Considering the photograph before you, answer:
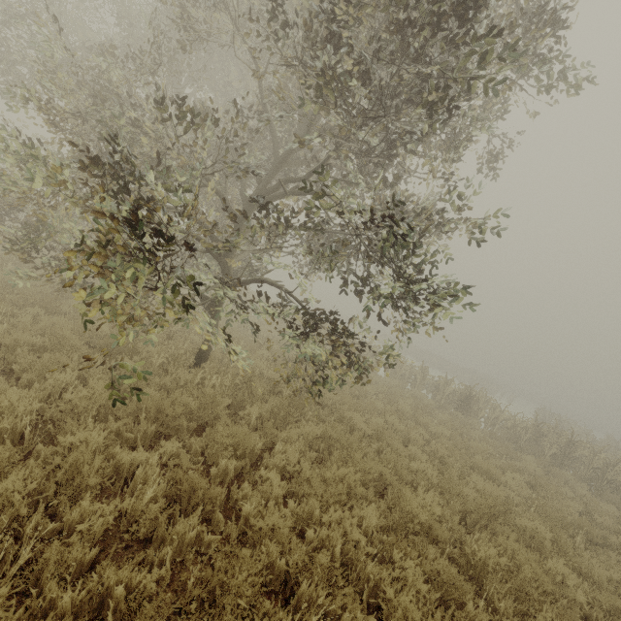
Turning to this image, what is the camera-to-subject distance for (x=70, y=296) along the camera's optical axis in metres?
8.98

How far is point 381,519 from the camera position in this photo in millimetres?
4609

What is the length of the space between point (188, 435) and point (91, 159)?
4306 mm

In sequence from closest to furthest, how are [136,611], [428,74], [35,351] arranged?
1. [136,611]
2. [428,74]
3. [35,351]

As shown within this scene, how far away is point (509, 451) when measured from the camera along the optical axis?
37.6 ft

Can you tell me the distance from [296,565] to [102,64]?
364 inches

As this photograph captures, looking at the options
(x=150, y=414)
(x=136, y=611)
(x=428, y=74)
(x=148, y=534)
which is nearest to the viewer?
(x=136, y=611)

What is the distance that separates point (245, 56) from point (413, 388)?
675 inches

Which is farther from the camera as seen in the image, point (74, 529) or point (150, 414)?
point (150, 414)

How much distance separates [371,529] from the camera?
448cm

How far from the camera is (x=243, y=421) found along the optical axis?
20.5 ft

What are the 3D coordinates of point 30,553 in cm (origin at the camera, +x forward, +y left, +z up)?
(241, 217, -189)

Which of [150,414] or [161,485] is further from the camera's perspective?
[150,414]

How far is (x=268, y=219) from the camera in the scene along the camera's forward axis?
17.0 ft

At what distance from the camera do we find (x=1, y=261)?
8438mm

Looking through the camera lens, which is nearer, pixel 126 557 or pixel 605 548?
pixel 126 557

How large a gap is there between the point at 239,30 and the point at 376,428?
979 cm

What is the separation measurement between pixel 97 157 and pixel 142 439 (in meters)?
3.96

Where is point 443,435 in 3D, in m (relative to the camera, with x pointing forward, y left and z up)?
(10.20, -4.38, -4.09)

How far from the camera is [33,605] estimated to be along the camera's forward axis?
7.39 feet

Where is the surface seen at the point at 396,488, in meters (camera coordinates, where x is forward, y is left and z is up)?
(5.69, -1.57, -3.26)

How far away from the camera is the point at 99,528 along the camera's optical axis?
295cm
